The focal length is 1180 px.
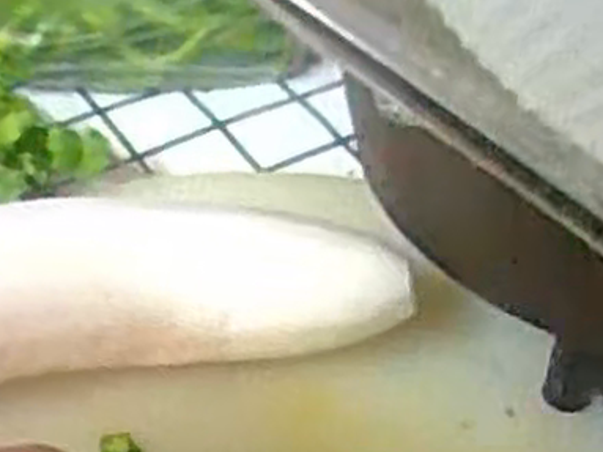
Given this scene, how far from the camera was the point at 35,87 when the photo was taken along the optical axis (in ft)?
1.97

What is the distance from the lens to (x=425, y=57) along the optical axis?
27.2cm

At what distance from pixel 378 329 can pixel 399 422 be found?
0.118 ft

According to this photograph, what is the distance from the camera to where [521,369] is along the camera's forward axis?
0.47 metres

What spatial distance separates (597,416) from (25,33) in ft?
1.01

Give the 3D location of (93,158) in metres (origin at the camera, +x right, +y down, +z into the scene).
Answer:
(-0.096, -0.031, 0.542)

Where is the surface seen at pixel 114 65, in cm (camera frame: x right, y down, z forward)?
(-9.4, -8.1, 59.2)

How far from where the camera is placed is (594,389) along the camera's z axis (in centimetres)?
45.7

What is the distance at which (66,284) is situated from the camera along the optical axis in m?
0.42

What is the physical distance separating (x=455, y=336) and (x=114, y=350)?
0.14m

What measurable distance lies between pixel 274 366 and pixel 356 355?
0.03 metres

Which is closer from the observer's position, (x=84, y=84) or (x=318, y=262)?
(x=318, y=262)

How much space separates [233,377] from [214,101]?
0.673 feet

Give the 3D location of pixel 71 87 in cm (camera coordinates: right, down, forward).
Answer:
(-11.8, -7.1, 60.1)

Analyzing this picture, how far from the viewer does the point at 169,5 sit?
56.4 cm

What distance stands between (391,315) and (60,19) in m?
0.24

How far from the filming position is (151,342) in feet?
1.42

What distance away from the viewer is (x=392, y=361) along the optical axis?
46.5cm

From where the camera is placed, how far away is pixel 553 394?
463 millimetres
